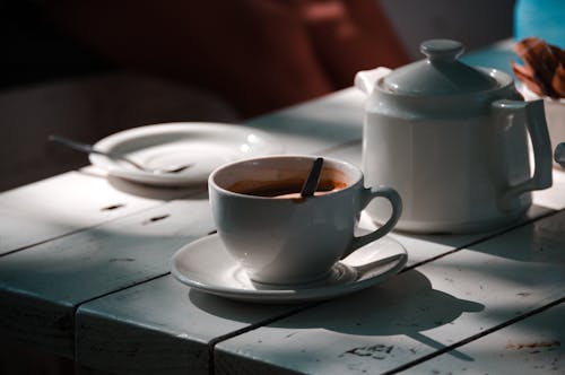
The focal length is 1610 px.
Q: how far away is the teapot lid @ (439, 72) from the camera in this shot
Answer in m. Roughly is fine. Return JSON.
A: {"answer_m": 1.18}
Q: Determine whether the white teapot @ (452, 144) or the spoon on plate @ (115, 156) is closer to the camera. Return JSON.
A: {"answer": "white teapot"}
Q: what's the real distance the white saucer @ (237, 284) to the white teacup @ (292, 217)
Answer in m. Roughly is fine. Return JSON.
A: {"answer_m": 0.07}
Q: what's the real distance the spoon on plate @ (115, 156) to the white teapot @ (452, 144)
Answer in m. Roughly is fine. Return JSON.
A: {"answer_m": 0.33}
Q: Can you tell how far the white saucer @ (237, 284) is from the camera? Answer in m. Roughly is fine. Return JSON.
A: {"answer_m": 1.08}
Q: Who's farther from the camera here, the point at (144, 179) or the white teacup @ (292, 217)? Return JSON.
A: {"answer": "point at (144, 179)"}
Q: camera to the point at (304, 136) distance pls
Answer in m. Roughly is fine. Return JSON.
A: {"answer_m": 1.46}
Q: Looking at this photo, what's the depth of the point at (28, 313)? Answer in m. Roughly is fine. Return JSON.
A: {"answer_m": 1.09}
